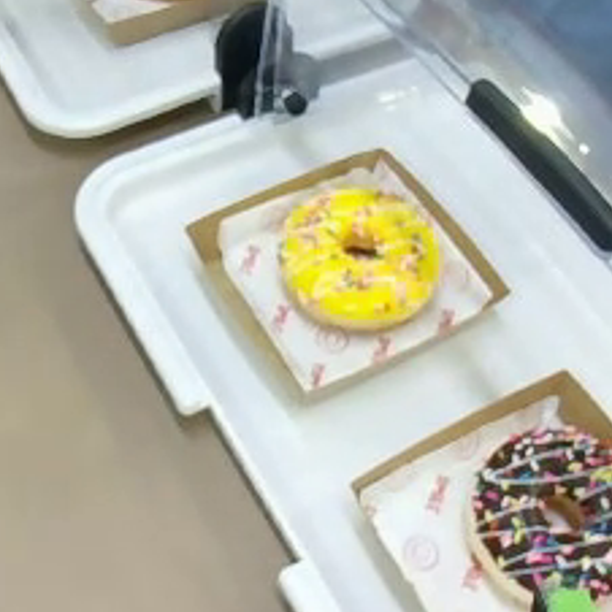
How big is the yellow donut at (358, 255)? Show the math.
Physical size ≈ 9.0 cm
Edges: (282, 258), (440, 258)
Size in the image = 440 - 282 = 158 px
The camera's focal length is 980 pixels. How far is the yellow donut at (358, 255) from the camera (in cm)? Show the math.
Depth = focal length × physical size / size in the image = 980 × 9.0 / 158 = 55.8 cm
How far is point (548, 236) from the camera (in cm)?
58.8
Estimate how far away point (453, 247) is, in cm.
56.3
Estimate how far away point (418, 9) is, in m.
0.430
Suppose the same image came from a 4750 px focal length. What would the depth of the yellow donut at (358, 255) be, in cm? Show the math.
Depth = focal length × physical size / size in the image = 4750 × 9.0 / 158 = 270.6 cm
